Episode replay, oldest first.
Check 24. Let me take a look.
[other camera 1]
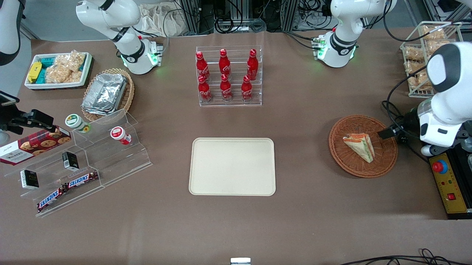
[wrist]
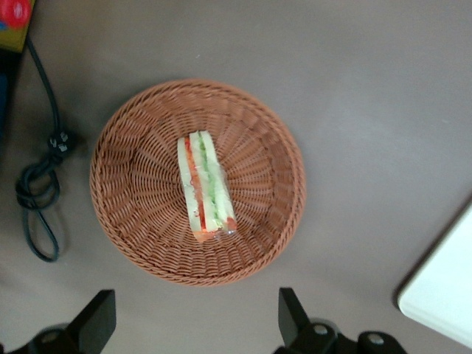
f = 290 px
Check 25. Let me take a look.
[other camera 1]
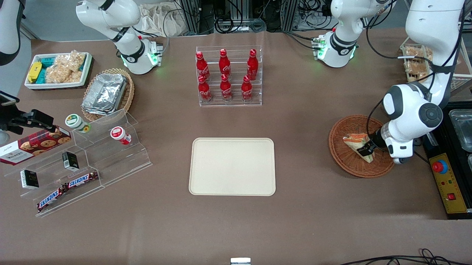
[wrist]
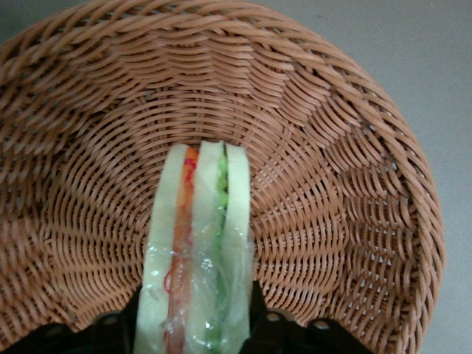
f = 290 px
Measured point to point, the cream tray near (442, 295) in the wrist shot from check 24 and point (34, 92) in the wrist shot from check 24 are 72.6 centimeters apart.
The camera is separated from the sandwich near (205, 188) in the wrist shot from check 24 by 37.7 centimeters.
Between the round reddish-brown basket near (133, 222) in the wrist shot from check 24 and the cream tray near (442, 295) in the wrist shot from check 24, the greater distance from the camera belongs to the cream tray.
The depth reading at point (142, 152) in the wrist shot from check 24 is 41.5 centimeters.
